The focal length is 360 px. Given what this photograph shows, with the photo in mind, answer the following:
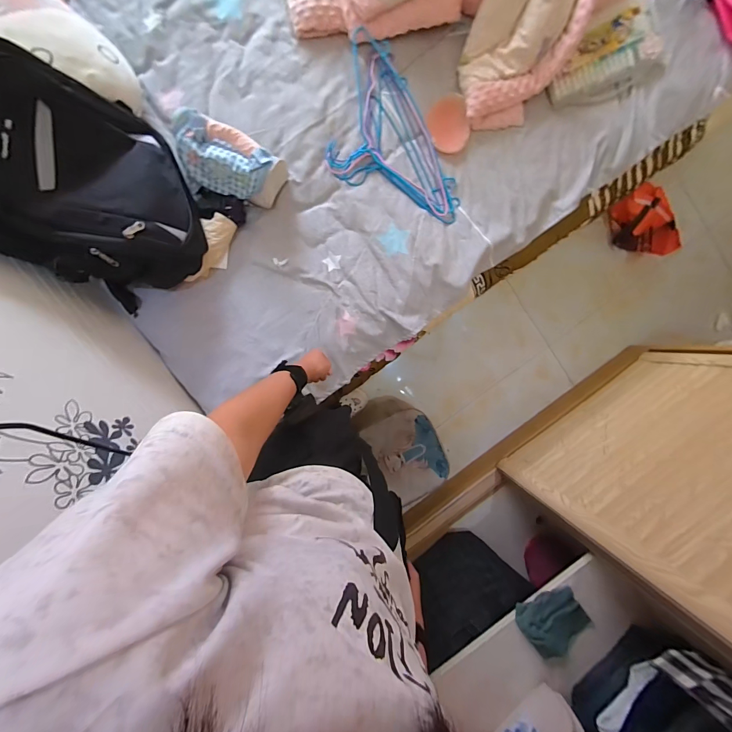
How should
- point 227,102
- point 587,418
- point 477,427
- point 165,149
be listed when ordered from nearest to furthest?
1. point 165,149
2. point 227,102
3. point 587,418
4. point 477,427

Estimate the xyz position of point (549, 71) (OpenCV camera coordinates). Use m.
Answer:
(0.396, -0.634, 0.778)

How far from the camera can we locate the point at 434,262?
2.712ft

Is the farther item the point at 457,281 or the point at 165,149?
the point at 457,281

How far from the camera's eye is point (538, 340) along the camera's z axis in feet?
4.468

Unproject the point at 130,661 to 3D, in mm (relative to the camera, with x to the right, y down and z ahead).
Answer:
(-77, 96, 117)

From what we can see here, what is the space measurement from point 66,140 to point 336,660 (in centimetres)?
74.0

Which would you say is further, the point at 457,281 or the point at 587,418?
the point at 587,418

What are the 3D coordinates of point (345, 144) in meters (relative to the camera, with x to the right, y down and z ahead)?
(-0.045, -0.495, 0.808)

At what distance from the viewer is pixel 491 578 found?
996 mm

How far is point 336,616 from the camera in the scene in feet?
0.682

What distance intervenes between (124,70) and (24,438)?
0.680m

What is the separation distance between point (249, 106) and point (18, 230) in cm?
50.8

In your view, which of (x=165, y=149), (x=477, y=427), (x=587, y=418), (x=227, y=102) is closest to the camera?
(x=165, y=149)

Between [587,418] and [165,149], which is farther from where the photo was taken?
[587,418]

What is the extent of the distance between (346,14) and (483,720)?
61.69 inches

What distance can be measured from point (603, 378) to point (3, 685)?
1517 millimetres

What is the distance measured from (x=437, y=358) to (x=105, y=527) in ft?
3.962

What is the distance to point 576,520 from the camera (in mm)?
857

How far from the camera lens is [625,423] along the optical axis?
1032 millimetres

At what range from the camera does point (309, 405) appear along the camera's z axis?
1.784ft

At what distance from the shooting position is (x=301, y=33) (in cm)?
75.6

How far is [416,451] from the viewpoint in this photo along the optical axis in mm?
1061
